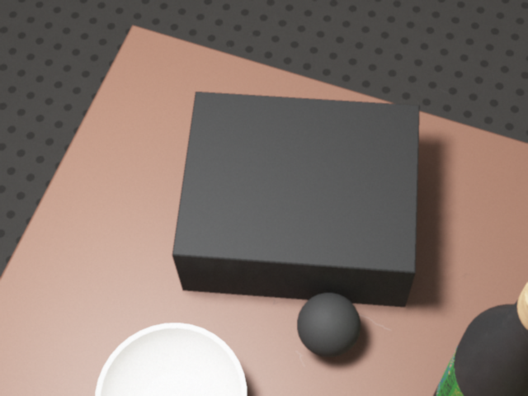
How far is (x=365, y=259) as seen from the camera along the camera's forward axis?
62.1 centimetres

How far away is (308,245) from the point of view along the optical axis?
2.055ft

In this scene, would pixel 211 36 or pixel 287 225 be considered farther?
pixel 211 36

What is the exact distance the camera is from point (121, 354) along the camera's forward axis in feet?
2.078

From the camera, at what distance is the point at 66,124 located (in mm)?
1452

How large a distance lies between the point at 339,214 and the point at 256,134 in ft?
0.266

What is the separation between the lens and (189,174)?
0.651 meters

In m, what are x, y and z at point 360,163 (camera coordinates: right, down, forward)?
(0.064, -0.023, 0.651)

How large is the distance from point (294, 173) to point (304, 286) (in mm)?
77

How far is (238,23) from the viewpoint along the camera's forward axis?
1522 mm

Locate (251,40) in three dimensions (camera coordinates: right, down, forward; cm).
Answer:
(-2.0, -24.4, 150.7)

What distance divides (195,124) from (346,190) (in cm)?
11.4

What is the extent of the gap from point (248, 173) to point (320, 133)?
0.057m

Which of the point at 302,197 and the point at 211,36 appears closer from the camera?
the point at 302,197

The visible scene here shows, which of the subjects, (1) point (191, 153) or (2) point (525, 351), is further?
(1) point (191, 153)

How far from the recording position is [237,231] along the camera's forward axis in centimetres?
63.2

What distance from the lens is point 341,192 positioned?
2.107 feet
